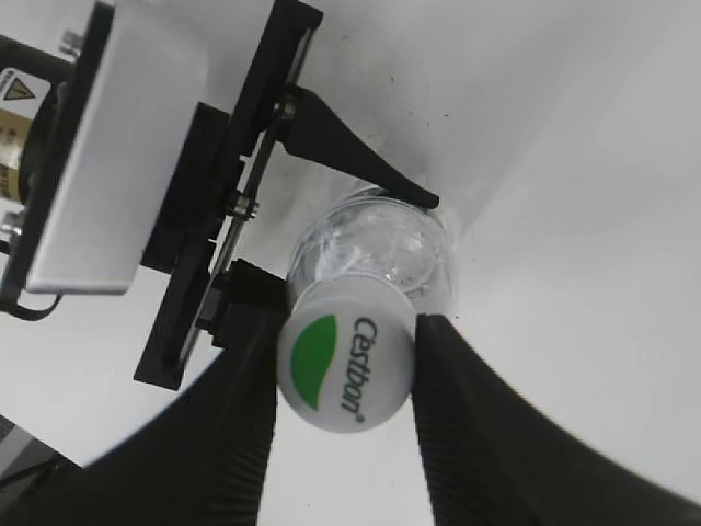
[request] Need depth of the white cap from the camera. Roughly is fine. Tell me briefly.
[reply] About 11 centimeters.
